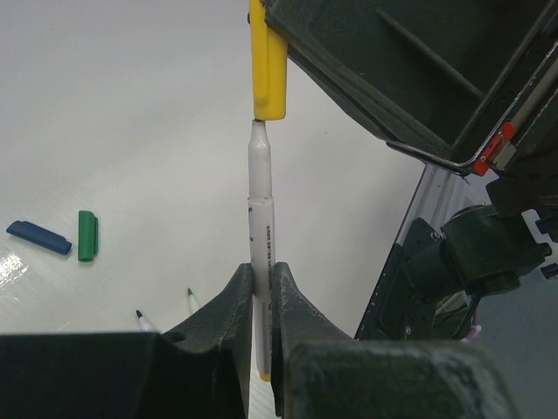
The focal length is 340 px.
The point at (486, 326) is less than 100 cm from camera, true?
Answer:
yes
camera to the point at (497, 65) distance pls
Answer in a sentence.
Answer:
By my estimate, the point at (497, 65) is 11.5 cm from the camera.
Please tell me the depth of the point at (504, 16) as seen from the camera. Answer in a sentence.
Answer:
In camera coordinates, the point at (504, 16) has a depth of 11.6 cm.
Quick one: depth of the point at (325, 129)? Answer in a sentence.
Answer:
From where the picture was taken, the point at (325, 129) is about 51.0 cm away.
